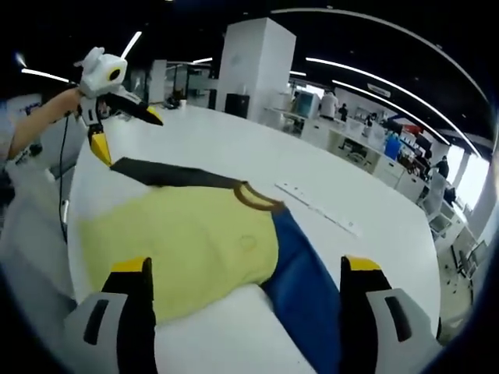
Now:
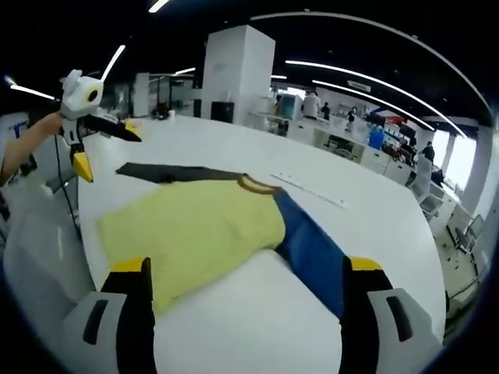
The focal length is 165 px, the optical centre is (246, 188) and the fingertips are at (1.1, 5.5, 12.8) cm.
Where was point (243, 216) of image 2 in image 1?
[232, 237]
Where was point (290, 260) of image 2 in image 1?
[276, 301]
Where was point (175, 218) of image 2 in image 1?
[156, 231]
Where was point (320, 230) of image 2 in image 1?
[320, 263]
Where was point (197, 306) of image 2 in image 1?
[175, 335]
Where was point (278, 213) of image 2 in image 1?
[274, 236]
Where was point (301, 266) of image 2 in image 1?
[287, 309]
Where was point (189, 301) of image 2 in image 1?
[166, 329]
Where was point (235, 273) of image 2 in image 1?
[214, 308]
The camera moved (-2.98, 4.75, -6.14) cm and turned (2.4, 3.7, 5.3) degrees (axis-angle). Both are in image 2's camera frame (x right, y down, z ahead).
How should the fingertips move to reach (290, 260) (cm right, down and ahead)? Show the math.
In image 1: (276, 301)
Lens distortion: too large to triangulate
Estimated depth: about 26.4 cm
Right of the camera: about 7.7 cm
Down from the camera: about 12.8 cm
Offset = (right, down, depth) - fingertips = (7.7, 12.8, 26.4) - (1.1, 5.5, 12.8) = (6.6, 7.3, 13.6) cm
Is that point where the fingertips would close? no
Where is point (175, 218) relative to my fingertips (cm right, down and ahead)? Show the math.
In image 1: (156, 231)
Lens distortion: too large to triangulate
Estimated depth: about 32.3 cm
Right of the camera: about -15.1 cm
Down from the camera: about 6.5 cm
Offset = (right, down, depth) - fingertips = (-15.1, 6.5, 32.3) - (1.1, 5.5, 12.8) = (-16.2, 1.0, 19.5) cm
Is that point where the fingertips would close? no
